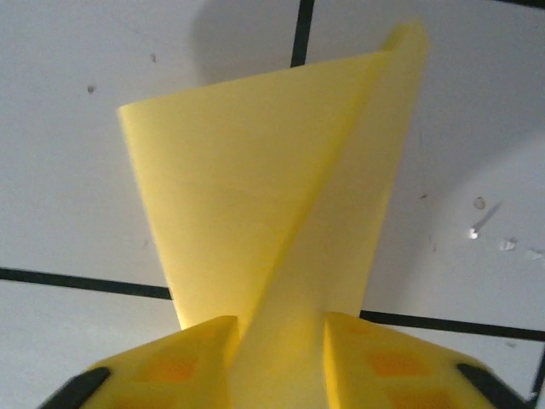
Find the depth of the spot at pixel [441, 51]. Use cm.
Around 9.5 cm.
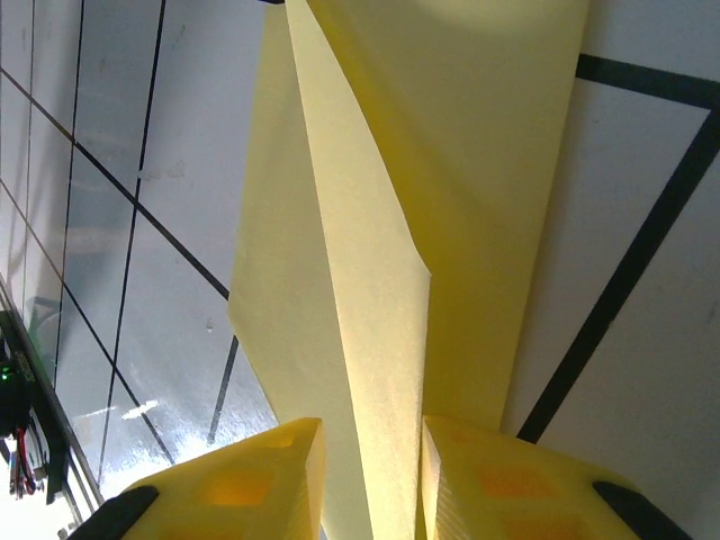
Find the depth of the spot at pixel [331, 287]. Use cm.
Around 12.8 cm.
